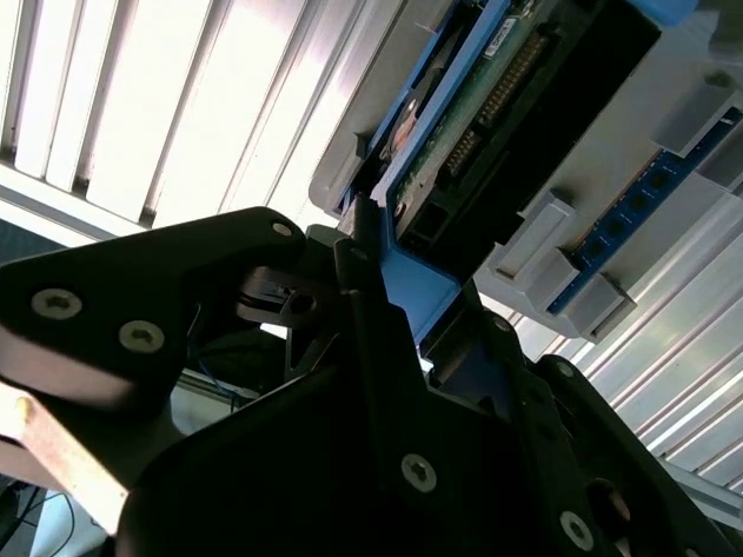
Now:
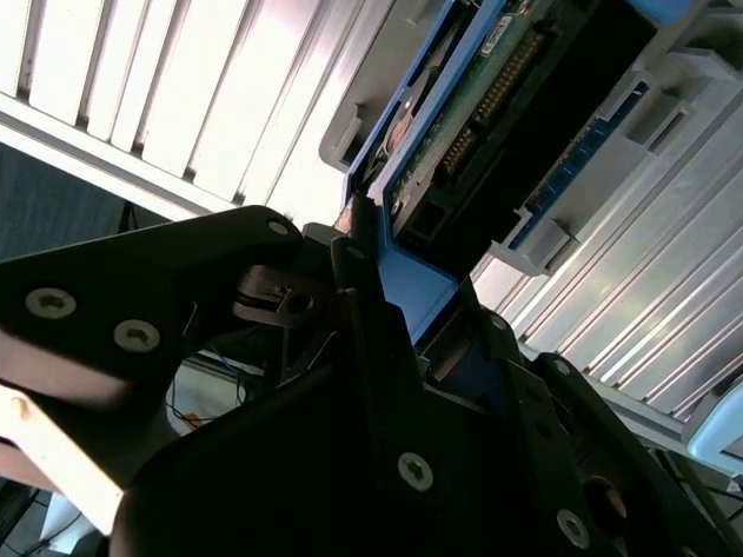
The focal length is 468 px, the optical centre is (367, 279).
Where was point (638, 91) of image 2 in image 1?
[728, 119]
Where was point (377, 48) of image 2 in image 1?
[384, 60]
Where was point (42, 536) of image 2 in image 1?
out of view
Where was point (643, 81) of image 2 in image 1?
[735, 107]
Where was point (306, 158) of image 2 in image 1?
[292, 199]
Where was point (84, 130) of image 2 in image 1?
[10, 164]
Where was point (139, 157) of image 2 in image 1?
[83, 197]
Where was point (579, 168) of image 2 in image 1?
[644, 217]
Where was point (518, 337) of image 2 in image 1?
hidden
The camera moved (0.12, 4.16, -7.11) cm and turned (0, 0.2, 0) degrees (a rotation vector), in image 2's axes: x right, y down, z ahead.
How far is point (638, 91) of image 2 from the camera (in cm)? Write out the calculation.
In image 1: (728, 119)
Lens distortion: small
Without the rotation = (728, 119) rotated by (0, -0.2, 0) degrees = (725, 119)
Disparity in x = 725 − 638 = 87 px
Pixels from centre = 725 − 367 = 358 px
Depth = (focal length × move right − pixels from centre × move ahead) ÷ disparity = (468 × 0.12 − 358 × (-7.11)) ÷ 87 = (56.16 − (-2545.38)) ÷ 87 = 2601.54 ÷ 87 = 29.9 cm
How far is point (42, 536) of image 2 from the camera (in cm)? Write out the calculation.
In image 1: out of view, so can't triangulate
Depth by eye ≈ 171.6 cm
